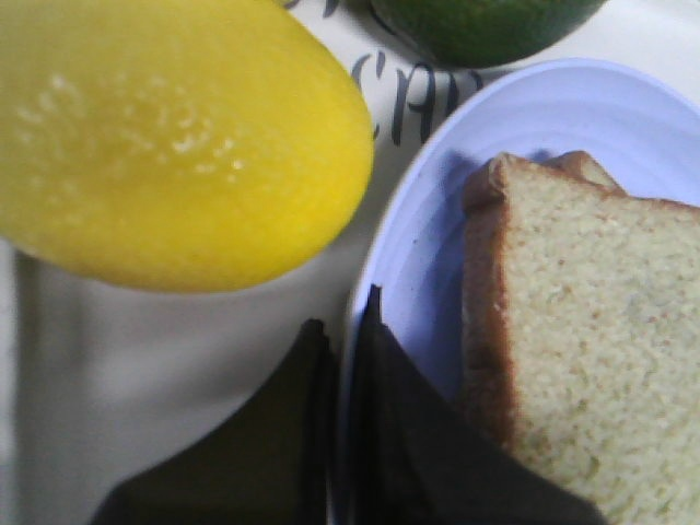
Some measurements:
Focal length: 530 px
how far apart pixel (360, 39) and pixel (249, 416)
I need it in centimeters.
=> Around 12.9 centimeters.
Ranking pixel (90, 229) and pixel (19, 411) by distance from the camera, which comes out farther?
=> Pixel (19, 411).
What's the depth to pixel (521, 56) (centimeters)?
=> Around 16.0 centimeters.
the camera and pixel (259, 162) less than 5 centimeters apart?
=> No.
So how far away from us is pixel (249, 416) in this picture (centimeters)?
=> Around 8.0 centimeters.
